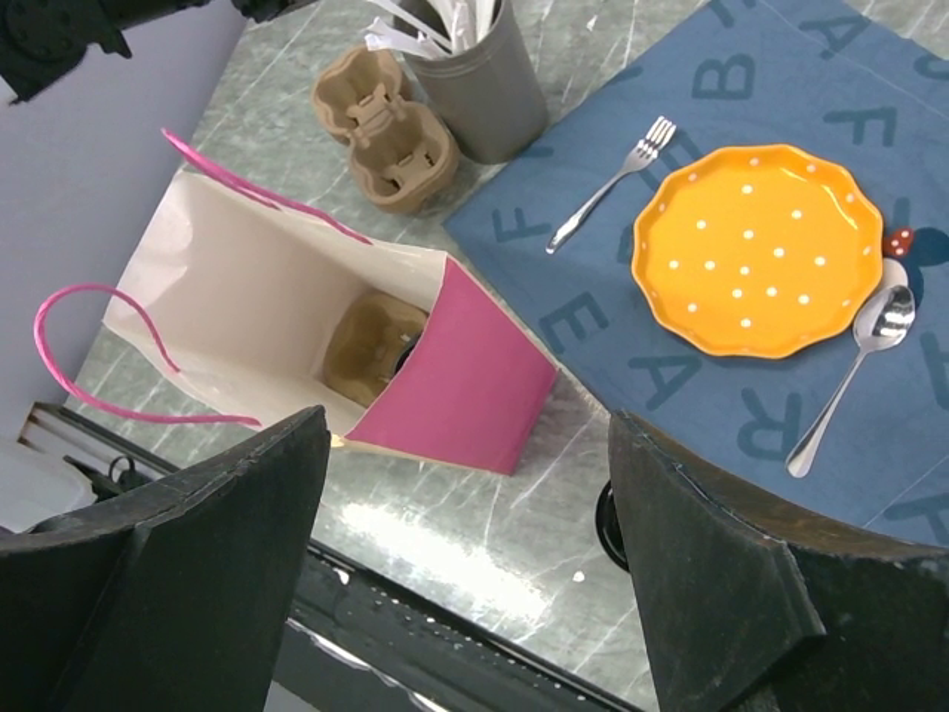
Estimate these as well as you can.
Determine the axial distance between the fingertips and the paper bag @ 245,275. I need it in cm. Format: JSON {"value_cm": 24.5}
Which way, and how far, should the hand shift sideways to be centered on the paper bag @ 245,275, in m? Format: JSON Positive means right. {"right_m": -0.180}
